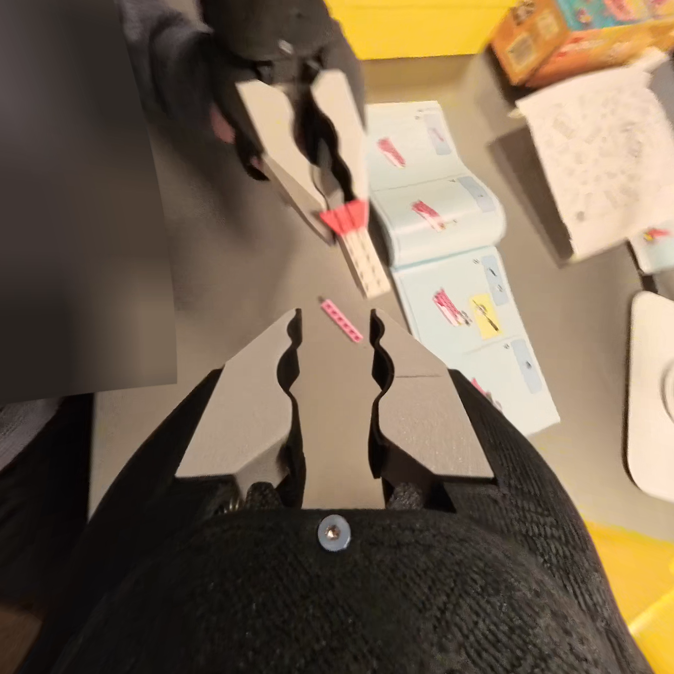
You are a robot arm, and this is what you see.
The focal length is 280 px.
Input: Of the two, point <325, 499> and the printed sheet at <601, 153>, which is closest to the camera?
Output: Point <325, 499>
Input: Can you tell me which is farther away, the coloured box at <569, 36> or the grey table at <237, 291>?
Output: The coloured box
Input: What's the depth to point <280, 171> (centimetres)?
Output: 16.6 centimetres
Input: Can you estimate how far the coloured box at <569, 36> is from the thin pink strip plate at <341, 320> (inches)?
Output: 15.5 inches
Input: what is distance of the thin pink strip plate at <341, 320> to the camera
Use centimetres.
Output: 26.4 centimetres
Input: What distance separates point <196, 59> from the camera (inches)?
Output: 7.6 inches
